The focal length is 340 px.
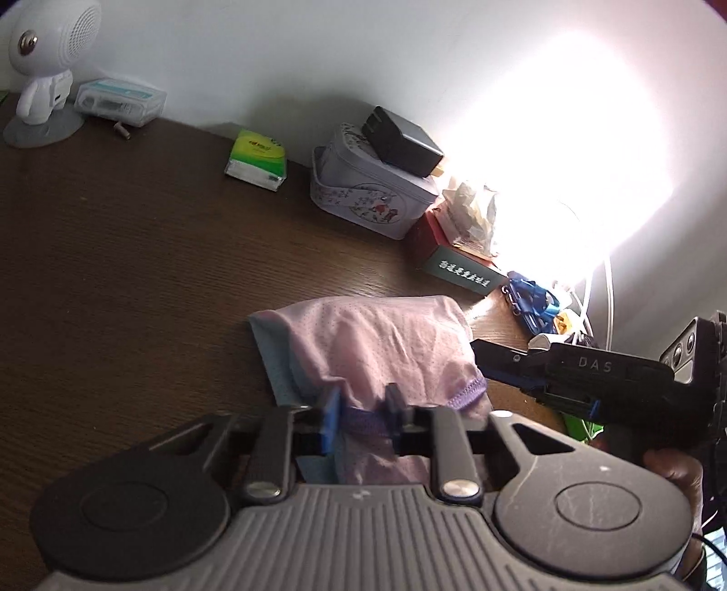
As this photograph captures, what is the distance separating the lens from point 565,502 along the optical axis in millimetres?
50

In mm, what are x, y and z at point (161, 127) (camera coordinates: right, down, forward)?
(-189, -168, 241)

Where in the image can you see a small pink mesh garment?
(372,345)

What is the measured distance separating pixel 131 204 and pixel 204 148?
106 millimetres

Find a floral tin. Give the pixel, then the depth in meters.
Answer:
[368, 191], 0.278 meters

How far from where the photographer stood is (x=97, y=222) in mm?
158

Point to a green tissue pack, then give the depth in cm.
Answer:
[256,159], 25.3 cm

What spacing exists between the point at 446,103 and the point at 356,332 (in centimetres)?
27.0

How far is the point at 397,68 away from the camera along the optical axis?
0.261 metres

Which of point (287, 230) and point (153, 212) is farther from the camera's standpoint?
point (287, 230)

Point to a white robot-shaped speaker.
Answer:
(42,67)

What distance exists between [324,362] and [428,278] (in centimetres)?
18.9

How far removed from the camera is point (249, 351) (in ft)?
0.574

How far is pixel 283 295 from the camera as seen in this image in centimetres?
21.1

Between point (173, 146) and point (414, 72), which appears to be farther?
point (414, 72)

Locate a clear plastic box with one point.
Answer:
(120, 101)

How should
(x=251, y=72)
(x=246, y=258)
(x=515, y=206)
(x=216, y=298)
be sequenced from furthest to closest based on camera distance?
(x=515, y=206) > (x=251, y=72) > (x=246, y=258) > (x=216, y=298)

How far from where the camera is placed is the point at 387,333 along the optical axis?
165mm

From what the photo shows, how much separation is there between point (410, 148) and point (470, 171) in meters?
0.127

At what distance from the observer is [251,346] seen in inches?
6.98

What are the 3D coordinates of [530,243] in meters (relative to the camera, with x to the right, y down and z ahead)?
(0.247, -0.095, 0.458)

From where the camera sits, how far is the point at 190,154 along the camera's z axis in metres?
0.241

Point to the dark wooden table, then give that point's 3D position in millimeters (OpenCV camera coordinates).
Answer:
[135,255], at (-134, -30, 164)
